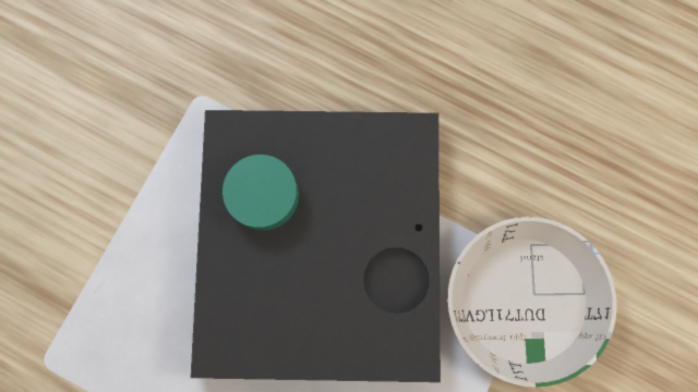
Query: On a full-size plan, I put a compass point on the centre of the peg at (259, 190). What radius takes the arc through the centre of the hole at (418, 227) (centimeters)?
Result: 10
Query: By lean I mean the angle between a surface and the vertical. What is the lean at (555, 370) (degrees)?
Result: 28
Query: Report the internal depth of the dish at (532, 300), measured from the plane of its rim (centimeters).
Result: 2
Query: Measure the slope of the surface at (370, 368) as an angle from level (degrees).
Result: 0
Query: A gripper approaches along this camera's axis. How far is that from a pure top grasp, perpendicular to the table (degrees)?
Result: 10
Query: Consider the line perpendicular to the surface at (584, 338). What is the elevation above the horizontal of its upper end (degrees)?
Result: 31
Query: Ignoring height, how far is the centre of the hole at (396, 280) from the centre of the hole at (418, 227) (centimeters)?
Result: 4
